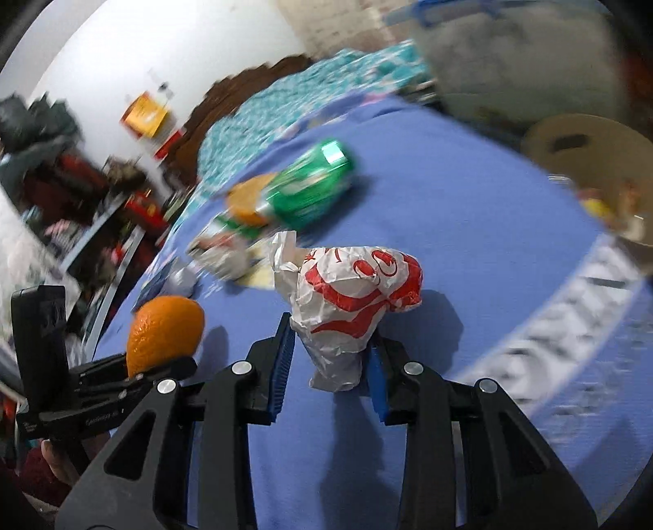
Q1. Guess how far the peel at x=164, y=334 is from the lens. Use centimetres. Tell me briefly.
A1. The estimated depth of the peel at x=164, y=334 from the camera is 16.5 cm.

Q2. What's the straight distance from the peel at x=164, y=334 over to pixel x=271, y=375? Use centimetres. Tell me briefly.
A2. Straight-line distance, the peel at x=164, y=334 to pixel x=271, y=375: 14.2 cm.

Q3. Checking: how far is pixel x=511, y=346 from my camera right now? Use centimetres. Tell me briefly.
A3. Pixel x=511, y=346 sits 9.0 cm from the camera.

